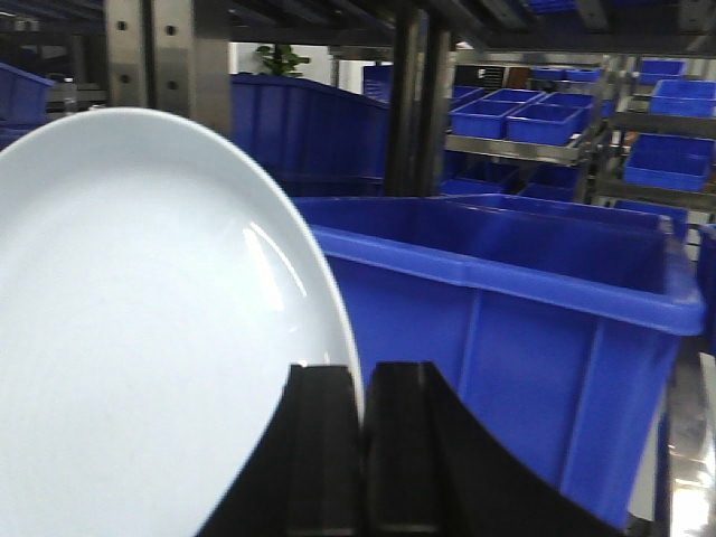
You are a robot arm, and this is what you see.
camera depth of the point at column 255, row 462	3in
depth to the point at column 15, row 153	7in
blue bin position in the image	column 502, row 302
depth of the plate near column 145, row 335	7in
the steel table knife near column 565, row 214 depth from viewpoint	steel table knife not visible
